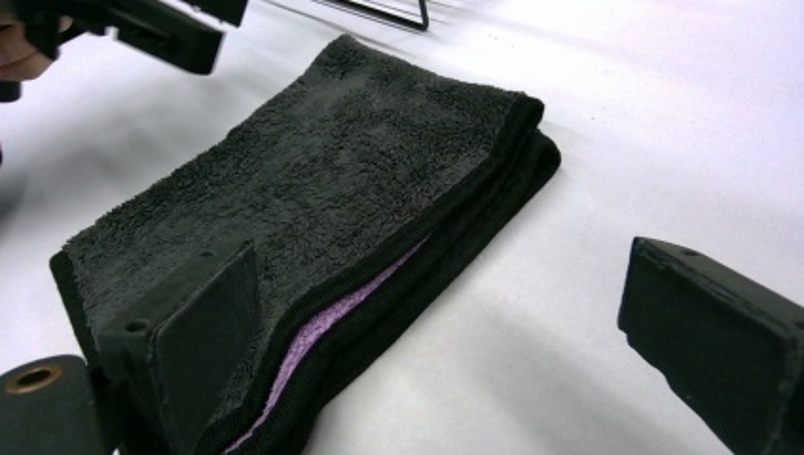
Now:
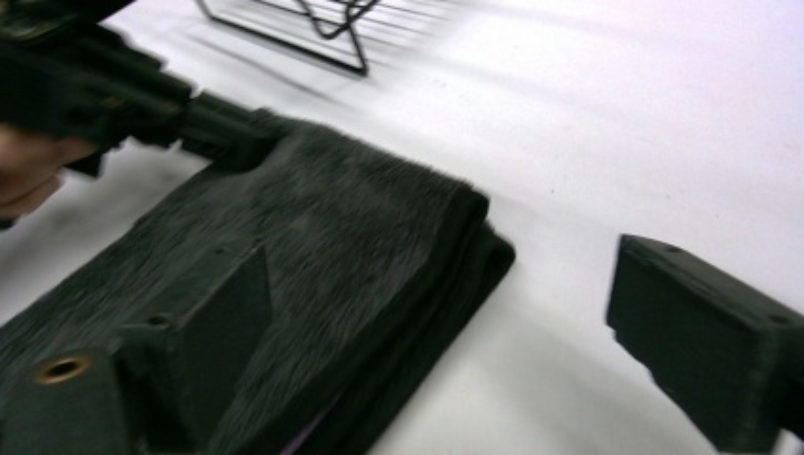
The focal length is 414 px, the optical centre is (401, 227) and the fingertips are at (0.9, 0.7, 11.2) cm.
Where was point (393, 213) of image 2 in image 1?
[461, 121]
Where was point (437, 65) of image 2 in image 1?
[489, 22]
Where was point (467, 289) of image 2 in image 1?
[523, 177]
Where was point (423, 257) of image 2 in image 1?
[486, 153]
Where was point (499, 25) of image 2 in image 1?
out of view
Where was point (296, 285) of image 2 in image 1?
[378, 171]
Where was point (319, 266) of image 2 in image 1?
[398, 157]
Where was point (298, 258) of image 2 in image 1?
[380, 152]
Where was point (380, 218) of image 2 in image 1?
[449, 125]
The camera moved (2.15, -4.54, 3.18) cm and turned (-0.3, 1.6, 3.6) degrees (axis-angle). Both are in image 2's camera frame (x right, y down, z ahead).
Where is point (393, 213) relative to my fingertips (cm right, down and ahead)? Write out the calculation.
In image 1: (461, 121)
Lens distortion: small
Corrected for the turn = (461, 121) rotated by (0.3, -1.6, -3.6) degrees = (443, 116)
Shift in y = 116 − 213 = -97 px
Pixels from centre = 116 − 227 = -111 px
Depth = (focal length × move down − pixels from centre × move ahead) ÷ shift = (414 × (-4.54) − (-111) × 3.18) ÷ (-97) = (-1879.56 − (-352.98)) ÷ (-97) = -1526.58 ÷ (-97) = 15.7 cm
Right of the camera = (x − centre x) × depth ÷ focal length = (393 − 401) × 15.7 ÷ 414 = -0.3 cm
Down from the camera = (y − centre y) × depth ÷ focal length = (213 − 227) × 15.7 ÷ 414 = -0.5 cm
Offset = (right, down, depth) − fingertips = (-0.3, -0.5, 15.7) − (0.9, 0.7, 11.2) = (-1.2, -1.2, 4.5) cm
Would the fingertips close on that exact spot? no
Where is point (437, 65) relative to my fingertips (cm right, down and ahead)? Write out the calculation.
In image 1: (489, 22)
Lens distortion: small
Corrected for the turn = (489, 22) rotated by (0.3, -1.6, -3.6) degrees = (464, 16)
Shift in y = 16 − 65 = -49 px
Pixels from centre = 16 − 227 = -211 px
Depth = (focal length × move down − pixels from centre × move ahead) ÷ shift = (414 × (-4.54) − (-211) × 3.18) ÷ (-49) = (-1879.56 − (-670.98)) ÷ (-49) = -1208.58 ÷ (-49) = 24.7 cm
Right of the camera = (x − centre x) × depth ÷ focal length = (437 − 401) × 24.7 ÷ 414 = 2.1 cm
Down from the camera = (y − centre y) × depth ÷ focal length = (65 − 227) × 24.7 ÷ 414 = -9.7 cm
Offset = (right, down, depth) − fingertips = (2.1, -9.7, 24.7) − (0.9, 0.7, 11.2) = (1.2, -10.4, 13.5) cm
Would the fingertips close on that exact spot? no
